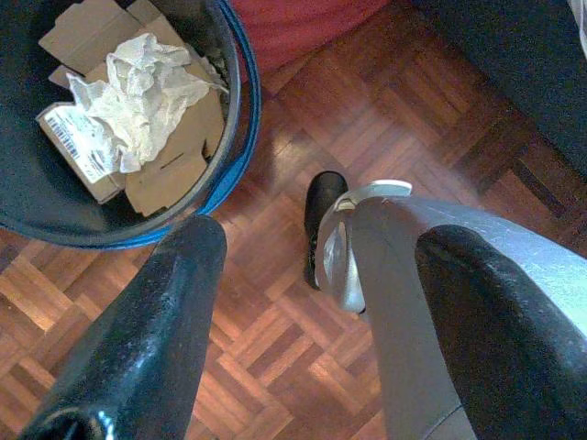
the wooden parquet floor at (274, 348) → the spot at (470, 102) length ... 52.9 cm
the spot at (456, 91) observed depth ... 60.1 cm
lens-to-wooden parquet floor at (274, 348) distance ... 63.4 cm
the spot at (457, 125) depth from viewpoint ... 60.6 cm
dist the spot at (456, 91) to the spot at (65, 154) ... 58.5 cm
